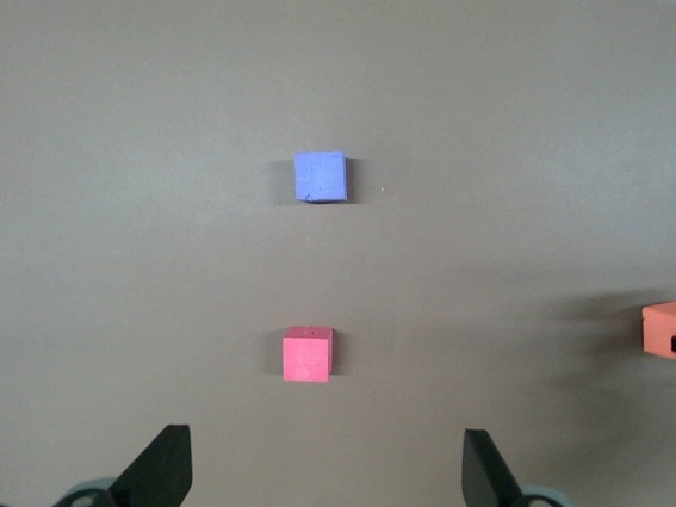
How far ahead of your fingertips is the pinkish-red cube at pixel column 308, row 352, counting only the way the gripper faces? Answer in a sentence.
To be level with the pinkish-red cube at pixel column 308, row 352, the gripper must still advance 17.3 in.

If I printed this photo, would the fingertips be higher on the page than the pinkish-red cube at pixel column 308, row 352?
No.

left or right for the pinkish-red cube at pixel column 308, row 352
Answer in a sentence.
In this image, the pinkish-red cube at pixel column 308, row 352 sits on the gripper's left.

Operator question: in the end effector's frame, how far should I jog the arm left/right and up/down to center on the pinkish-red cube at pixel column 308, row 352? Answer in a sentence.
The alignment correction needed for the pinkish-red cube at pixel column 308, row 352 in the gripper frame is 2.1 in to the left and 2.8 in down.

